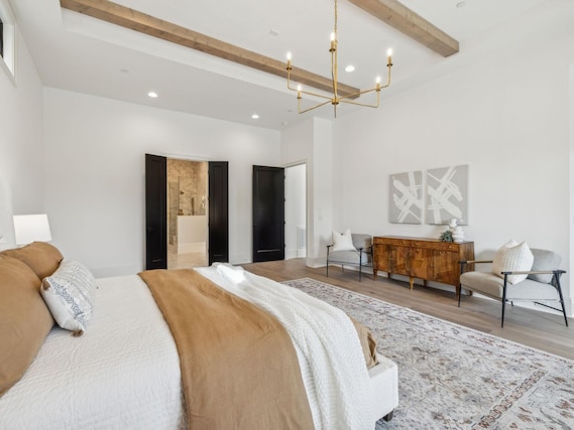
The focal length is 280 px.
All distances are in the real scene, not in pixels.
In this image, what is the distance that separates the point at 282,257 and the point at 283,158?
7.93 feet

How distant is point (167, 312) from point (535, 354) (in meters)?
2.89

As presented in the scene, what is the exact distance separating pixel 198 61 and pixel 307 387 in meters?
4.11

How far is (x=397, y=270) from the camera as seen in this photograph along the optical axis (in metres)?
4.57

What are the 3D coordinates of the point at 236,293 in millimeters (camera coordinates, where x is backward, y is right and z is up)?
(-1932, -347, -538)

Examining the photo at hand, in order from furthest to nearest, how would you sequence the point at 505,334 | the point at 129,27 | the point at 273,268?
the point at 273,268 → the point at 129,27 → the point at 505,334

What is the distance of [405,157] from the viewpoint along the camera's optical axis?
4.87m

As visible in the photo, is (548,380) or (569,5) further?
(569,5)

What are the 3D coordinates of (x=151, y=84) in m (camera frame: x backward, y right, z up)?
(-4.39, -2.12, 2.05)

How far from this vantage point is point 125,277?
2393 millimetres

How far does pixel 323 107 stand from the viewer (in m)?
5.57

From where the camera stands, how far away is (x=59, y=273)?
61.1 inches

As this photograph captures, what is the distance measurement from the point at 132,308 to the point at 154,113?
4.85 m

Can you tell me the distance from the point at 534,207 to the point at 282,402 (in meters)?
3.90

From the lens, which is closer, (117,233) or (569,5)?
(569,5)

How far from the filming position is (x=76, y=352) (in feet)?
3.67

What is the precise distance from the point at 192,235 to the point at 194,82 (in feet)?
15.6

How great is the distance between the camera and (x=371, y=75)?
15.1ft

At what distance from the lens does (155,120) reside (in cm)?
545

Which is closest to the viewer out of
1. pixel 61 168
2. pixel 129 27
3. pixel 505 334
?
pixel 505 334

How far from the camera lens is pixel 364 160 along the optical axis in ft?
18.3

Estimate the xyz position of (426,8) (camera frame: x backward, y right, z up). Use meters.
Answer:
(-3.18, 1.53, 2.28)

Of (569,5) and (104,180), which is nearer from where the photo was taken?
(569,5)
